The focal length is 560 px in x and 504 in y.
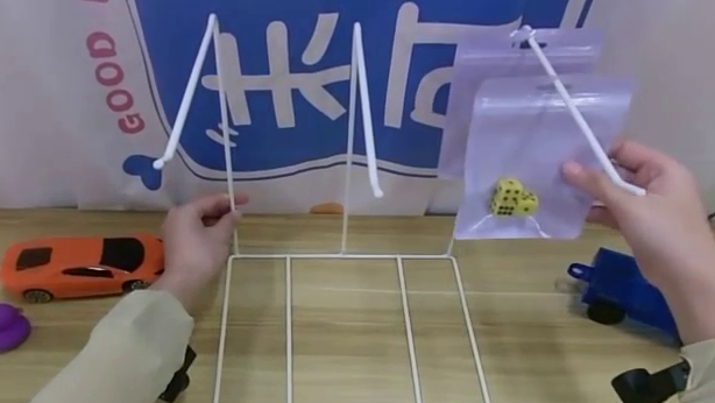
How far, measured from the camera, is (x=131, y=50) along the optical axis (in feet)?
1.713

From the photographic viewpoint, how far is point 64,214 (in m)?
0.625

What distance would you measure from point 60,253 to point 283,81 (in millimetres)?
295

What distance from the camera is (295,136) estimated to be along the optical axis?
571 mm

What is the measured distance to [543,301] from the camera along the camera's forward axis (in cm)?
61.1

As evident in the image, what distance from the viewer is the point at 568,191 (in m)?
0.448

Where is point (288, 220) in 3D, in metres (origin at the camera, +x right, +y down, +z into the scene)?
(-0.082, 0.025, 0.662)

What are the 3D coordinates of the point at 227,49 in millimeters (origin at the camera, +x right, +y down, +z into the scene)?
(-106, -134, 474)

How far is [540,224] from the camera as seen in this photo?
0.464 m

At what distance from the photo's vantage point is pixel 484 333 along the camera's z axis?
0.568 m

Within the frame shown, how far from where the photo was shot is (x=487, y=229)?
468mm

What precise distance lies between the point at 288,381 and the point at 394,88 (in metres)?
0.315

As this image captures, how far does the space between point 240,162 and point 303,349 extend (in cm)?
22.2

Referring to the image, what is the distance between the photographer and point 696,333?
0.375 m

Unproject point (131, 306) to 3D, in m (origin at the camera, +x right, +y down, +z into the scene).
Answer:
(-0.167, 0.084, 0.394)
